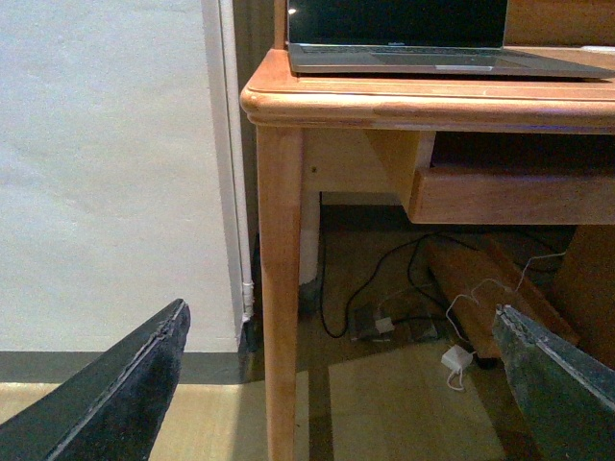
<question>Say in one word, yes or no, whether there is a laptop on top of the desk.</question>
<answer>Yes</answer>
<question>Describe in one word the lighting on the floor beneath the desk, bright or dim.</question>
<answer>Dim</answer>
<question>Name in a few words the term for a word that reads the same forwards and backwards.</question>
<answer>A palindrome</answer>
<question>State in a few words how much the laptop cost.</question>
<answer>Can't tell from the photo</answer>
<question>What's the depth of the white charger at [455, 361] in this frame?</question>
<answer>The camera is 0.98 metres from the white charger at [455, 361].</answer>
